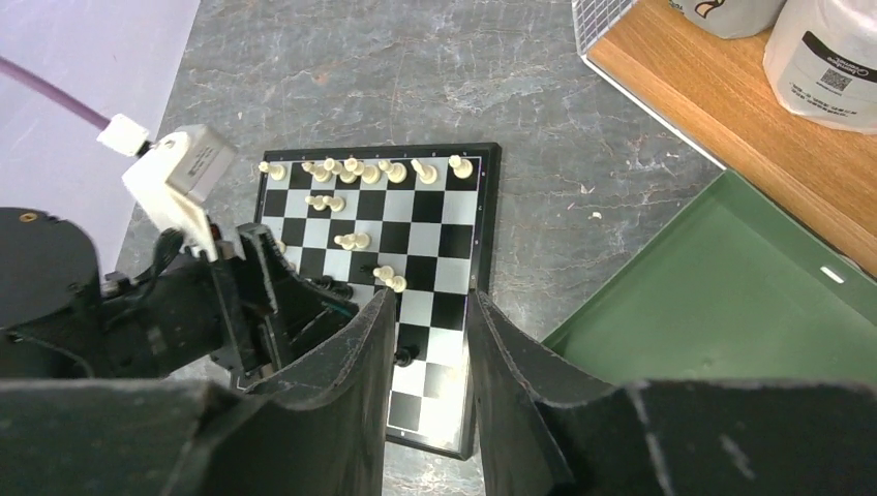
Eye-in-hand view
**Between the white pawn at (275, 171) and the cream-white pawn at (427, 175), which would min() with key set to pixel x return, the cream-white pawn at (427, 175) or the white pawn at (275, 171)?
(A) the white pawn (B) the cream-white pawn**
A

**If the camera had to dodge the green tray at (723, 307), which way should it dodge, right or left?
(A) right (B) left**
B

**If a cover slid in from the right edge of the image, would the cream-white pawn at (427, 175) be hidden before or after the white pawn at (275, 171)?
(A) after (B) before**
B

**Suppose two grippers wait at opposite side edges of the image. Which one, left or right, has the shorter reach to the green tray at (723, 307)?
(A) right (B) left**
A

